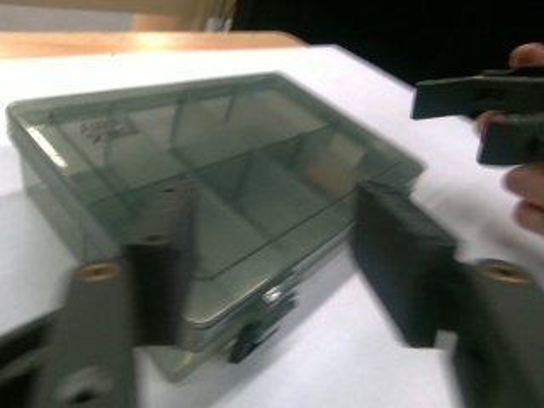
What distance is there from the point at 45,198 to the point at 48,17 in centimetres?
214.3

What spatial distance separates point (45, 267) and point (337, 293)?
0.470 ft

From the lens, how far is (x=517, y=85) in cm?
24.3

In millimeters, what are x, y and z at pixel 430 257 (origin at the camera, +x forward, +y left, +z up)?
(63, -26, -9)

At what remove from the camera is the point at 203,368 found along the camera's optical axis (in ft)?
0.472

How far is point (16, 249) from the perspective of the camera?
151mm

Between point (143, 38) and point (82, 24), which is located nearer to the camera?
point (143, 38)

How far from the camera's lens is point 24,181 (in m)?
0.172

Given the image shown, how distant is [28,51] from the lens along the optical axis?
1.053 feet

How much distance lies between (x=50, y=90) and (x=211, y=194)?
7.01 inches

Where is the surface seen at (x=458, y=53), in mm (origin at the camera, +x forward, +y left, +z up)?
(1020, -489, 399)

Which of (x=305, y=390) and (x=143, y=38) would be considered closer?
(x=305, y=390)

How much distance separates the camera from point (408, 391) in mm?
171

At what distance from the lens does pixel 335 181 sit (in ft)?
0.743

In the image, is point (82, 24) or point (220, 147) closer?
point (220, 147)

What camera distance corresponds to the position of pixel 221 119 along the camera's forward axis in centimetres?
22.5

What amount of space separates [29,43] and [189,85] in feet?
0.745
